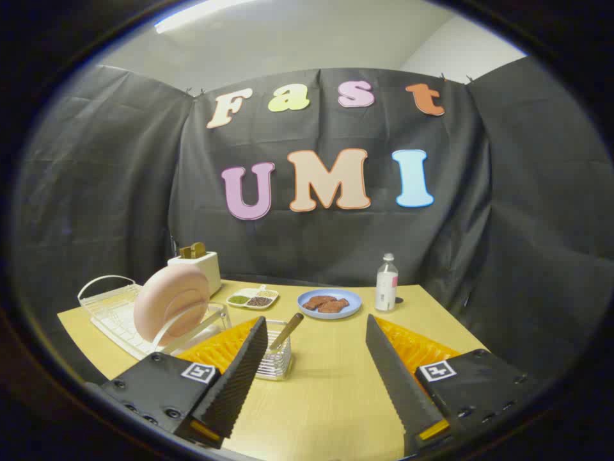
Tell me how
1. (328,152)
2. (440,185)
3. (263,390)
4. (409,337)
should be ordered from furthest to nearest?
1. (328,152)
2. (440,185)
3. (263,390)
4. (409,337)

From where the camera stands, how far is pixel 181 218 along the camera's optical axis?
1.024m

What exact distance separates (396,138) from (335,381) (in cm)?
103.8

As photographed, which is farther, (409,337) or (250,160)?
(250,160)

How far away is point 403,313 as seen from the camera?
0.520 metres

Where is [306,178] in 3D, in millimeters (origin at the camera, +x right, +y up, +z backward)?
(-7, 271, -937)

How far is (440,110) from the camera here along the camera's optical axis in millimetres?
742

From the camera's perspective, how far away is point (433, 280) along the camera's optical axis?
2.552 ft

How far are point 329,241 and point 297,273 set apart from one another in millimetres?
236

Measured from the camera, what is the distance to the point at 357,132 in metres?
0.873

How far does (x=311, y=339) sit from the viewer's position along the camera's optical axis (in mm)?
423

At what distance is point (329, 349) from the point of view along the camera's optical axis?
37.4 cm

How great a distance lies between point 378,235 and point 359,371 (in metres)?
0.676

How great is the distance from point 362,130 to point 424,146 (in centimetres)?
30.3

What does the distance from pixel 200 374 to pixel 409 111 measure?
3.896 feet

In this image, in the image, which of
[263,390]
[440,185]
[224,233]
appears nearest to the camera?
[263,390]

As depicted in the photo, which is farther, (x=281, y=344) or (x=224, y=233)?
(x=224, y=233)

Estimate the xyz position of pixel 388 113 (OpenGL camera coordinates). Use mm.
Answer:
(385, 676, -826)

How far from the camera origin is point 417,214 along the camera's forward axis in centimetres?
80.6

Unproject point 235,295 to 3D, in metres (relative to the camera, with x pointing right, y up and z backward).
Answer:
(-0.259, -0.262, -0.687)

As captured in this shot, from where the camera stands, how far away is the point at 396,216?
2.756 feet

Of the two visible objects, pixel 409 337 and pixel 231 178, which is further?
pixel 231 178

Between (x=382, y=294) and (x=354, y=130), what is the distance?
82.8 cm
